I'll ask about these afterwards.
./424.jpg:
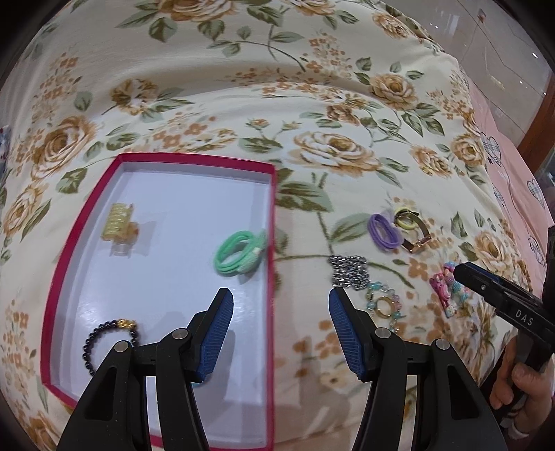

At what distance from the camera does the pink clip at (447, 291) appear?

0.202 m

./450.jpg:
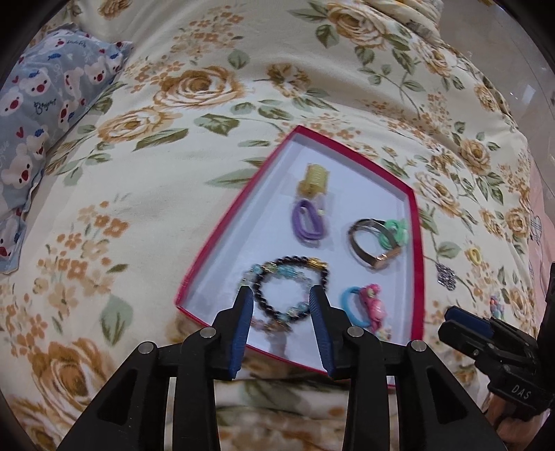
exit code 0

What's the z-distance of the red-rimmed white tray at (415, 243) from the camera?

0.244 m

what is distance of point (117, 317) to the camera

0.144 m

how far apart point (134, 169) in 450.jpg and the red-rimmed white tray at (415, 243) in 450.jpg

0.390 m

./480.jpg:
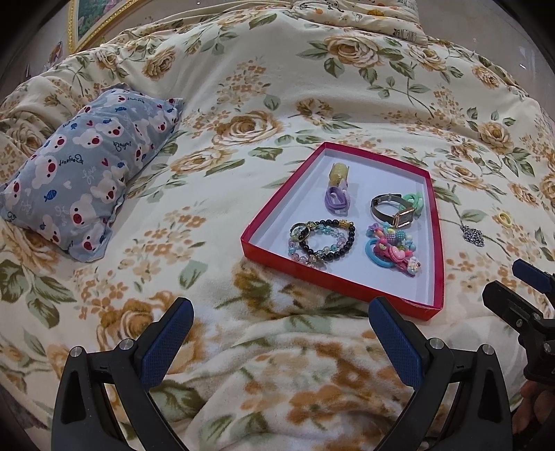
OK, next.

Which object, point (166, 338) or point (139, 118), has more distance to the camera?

point (139, 118)

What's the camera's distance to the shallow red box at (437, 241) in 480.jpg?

0.214 m

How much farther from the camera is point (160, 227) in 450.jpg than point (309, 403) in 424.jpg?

0.060 m

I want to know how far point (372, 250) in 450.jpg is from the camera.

0.236 m

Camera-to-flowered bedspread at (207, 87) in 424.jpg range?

0.352 m

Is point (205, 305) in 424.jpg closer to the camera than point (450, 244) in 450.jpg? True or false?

true

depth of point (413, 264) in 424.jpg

0.233 m

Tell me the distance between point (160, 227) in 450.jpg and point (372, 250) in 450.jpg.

0.239 m

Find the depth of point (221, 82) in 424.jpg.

0.356 m

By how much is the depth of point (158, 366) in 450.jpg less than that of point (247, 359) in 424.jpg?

0.095 m

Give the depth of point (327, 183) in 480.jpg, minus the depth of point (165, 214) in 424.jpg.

0.124 m

